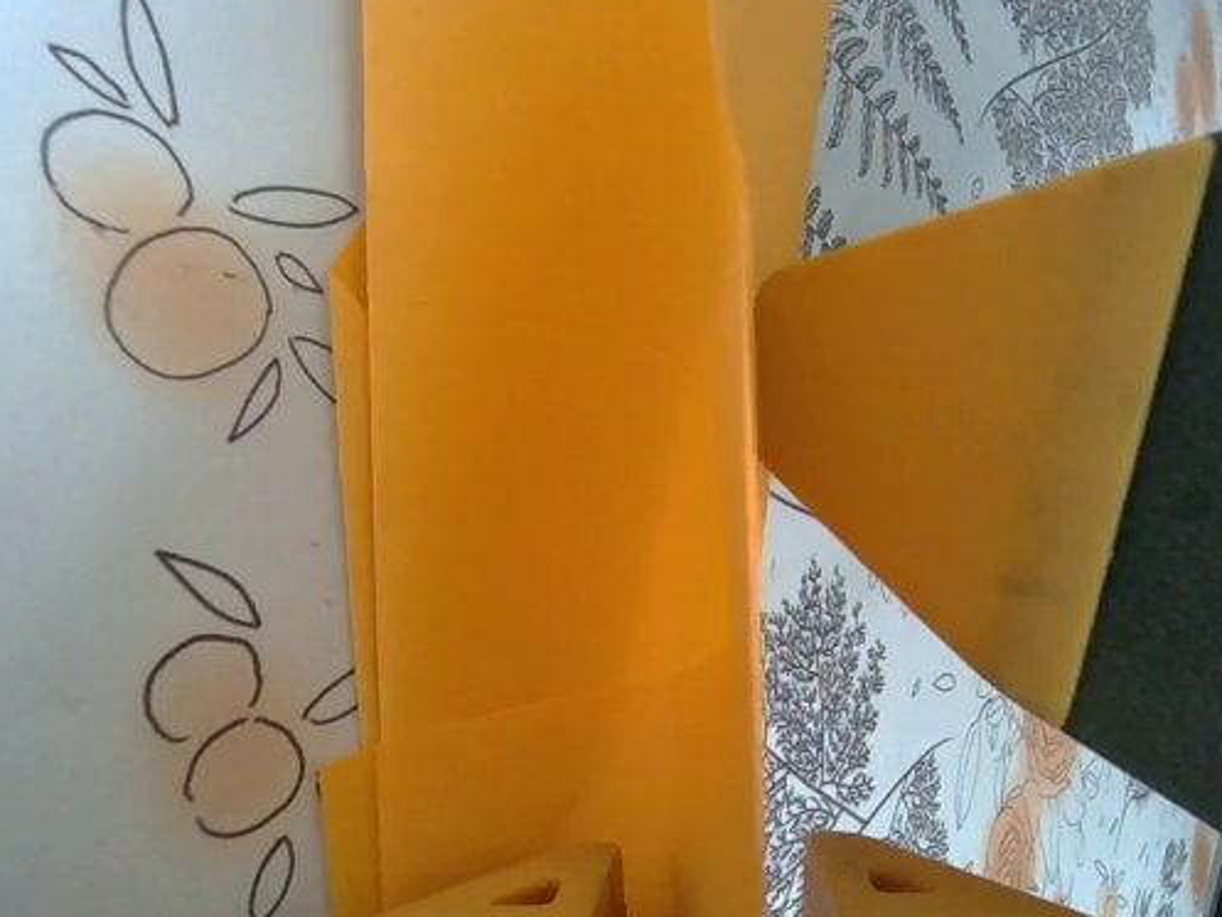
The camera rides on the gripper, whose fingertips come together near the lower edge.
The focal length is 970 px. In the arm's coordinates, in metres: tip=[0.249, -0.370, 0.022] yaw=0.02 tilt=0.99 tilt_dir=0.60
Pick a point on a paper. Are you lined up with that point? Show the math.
Paper: pixel (138, 129)
Going straight down, the gripper lands at: (712, 884)
Offset right in the image ≈ -0.046 m
Offset up in the image ≈ 0.064 m
Image right, in the arm's axes = (cos(yaw), sin(yaw)) = (cos(0.02), sin(0.02)) = (1.000, 0.020)
Image up, in the arm's axes = (-sin(yaw), cos(yaw)) = (-0.020, 1.000)
Move = offset right · image right + offset up · image up = -0.046 · (1.000, 0.020) + 0.064 · (-0.020, 1.000) = (-0.047, 0.063) m
Target = tip + move = (0.249, -0.370) + (-0.047, 0.063) = (0.202, -0.307) m
Distance to move = √((-0.047)² + 0.063²) = 0.079 m
Lined up (within 0.02 m)? 0.079 ≥ 0.02, so no
